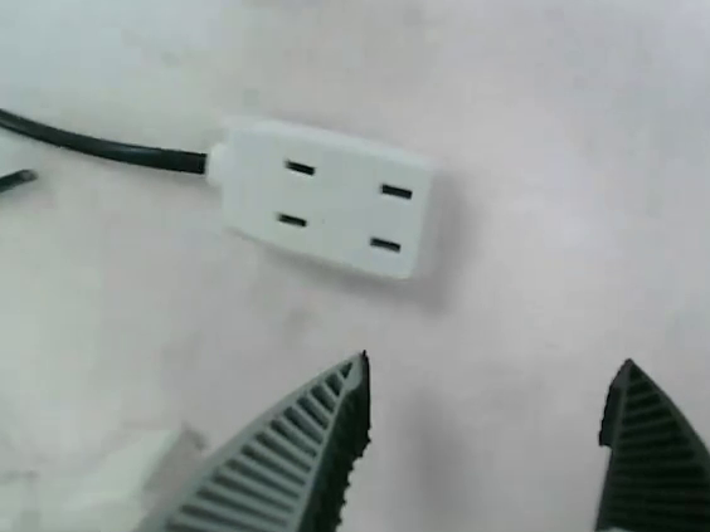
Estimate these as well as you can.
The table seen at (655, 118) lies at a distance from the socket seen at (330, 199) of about 2.8 inches.
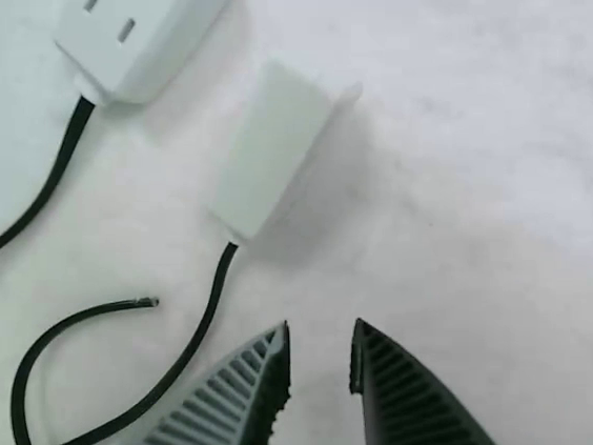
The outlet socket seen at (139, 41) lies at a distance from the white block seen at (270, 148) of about 1.9 inches.
